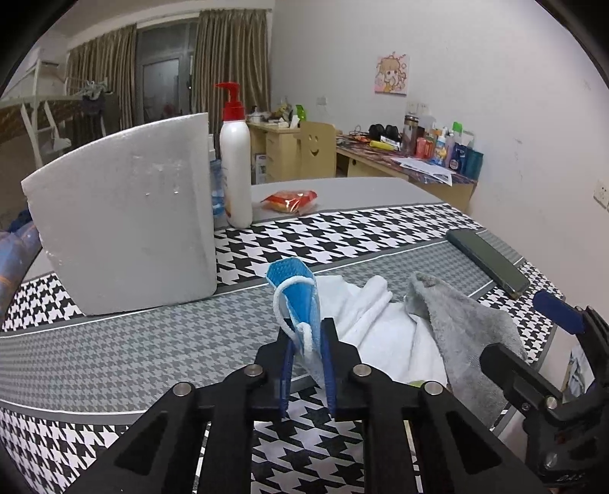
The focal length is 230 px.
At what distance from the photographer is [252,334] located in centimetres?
18.1

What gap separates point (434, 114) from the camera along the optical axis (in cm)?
94.9

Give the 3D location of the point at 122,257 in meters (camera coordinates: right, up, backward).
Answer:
(-0.150, 0.005, -0.148)

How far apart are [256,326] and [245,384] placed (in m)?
0.123

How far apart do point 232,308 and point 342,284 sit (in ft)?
0.327

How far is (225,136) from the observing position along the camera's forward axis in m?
0.239

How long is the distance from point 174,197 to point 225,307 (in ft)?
0.351

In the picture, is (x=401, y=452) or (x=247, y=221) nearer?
(x=401, y=452)

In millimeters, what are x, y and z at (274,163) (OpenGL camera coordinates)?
(-265, 834, -1797)

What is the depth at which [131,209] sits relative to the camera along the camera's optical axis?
0.426 ft

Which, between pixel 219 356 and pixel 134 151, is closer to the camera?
pixel 134 151

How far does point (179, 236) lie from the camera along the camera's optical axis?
6.24 inches

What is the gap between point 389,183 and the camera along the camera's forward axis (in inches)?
21.08

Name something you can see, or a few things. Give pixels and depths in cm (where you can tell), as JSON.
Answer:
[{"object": "houndstooth tablecloth", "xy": [133, 353], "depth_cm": 14.7}, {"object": "blue face mask", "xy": [295, 293], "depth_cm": 10.6}, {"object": "crumpled grey cloth", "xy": [457, 323]}, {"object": "white foam box", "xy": [126, 216], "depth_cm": 13.1}, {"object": "red-capped lotion bottle", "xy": [236, 163], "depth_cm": 25.7}, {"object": "red snack pack", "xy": [289, 201], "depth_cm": 34.6}]

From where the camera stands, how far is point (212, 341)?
0.172 metres

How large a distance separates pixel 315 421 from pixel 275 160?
6.237 ft

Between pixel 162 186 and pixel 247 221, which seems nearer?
pixel 162 186

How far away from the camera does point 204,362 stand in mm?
155
